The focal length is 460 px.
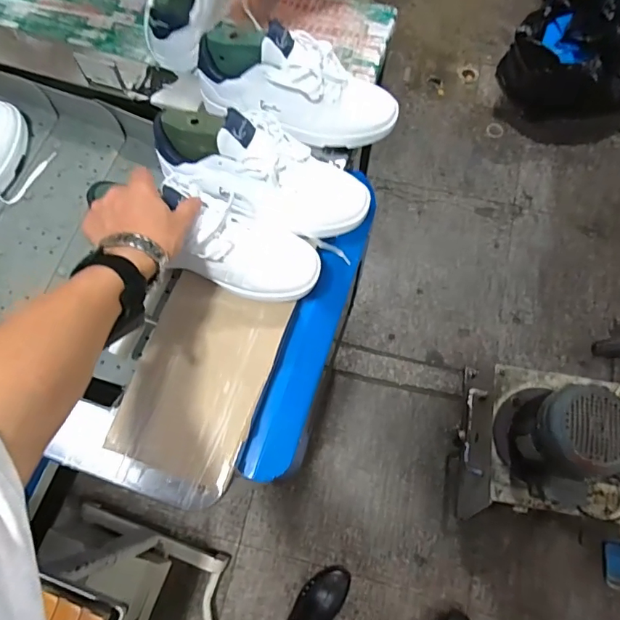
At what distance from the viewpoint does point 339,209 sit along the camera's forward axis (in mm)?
620

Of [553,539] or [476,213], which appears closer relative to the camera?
[553,539]

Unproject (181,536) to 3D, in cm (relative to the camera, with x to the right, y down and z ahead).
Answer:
(-33.8, 59.8, 121.8)

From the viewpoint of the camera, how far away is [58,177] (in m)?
0.727

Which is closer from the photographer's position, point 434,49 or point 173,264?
point 173,264

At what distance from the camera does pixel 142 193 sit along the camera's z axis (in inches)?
18.10

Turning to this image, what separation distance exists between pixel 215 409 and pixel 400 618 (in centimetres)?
93.3

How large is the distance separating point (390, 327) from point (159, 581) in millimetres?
882

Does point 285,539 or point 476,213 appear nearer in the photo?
point 285,539

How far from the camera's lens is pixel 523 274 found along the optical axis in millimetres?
1438

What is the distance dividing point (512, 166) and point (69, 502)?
170.0cm

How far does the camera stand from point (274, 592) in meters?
1.173

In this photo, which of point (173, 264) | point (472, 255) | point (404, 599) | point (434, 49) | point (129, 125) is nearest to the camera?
point (173, 264)

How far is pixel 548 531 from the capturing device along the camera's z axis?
1.197 m

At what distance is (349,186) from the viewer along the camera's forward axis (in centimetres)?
61.4

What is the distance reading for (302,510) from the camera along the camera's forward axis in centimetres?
123.9

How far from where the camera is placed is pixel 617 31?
156.7 cm

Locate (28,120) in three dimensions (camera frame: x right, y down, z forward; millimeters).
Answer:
(-452, -304, 742)

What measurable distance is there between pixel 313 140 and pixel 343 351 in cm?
79.5

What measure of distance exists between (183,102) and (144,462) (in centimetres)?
53.8

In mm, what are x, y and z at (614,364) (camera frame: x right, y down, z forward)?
(876, 158, 1330)

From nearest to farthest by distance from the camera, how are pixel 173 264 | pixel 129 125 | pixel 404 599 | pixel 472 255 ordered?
pixel 173 264
pixel 129 125
pixel 404 599
pixel 472 255

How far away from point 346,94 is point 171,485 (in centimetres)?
56.2
